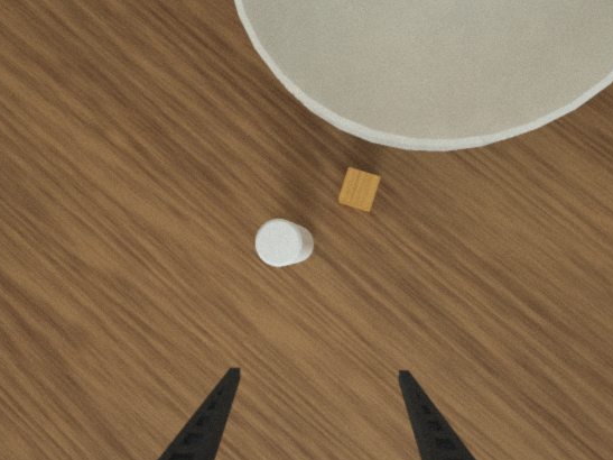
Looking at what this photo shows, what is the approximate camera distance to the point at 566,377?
8.39 inches

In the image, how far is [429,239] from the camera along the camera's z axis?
22.6 centimetres

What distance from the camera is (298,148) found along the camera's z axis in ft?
0.785

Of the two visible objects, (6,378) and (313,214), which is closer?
(313,214)

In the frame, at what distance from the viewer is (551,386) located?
0.214 metres

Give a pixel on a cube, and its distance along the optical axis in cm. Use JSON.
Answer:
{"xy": [359, 189], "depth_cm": 21.4}

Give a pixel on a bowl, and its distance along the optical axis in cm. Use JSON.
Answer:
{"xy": [448, 42], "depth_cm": 22.7}

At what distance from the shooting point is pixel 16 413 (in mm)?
255

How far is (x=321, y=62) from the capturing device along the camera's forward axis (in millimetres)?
223

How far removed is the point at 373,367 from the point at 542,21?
8.57 inches

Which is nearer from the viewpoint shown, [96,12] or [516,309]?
[516,309]

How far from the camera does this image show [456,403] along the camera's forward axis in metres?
0.220

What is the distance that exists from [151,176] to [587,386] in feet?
0.959

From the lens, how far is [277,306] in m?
0.236

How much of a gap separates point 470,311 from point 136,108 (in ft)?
0.815

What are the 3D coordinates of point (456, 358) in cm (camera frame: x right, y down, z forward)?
(8.9, 7.6, 22.1)

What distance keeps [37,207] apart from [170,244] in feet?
0.323

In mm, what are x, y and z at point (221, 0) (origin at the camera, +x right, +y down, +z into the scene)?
(-56, -150, 250)

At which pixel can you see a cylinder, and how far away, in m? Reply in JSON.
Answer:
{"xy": [284, 242], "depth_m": 0.181}
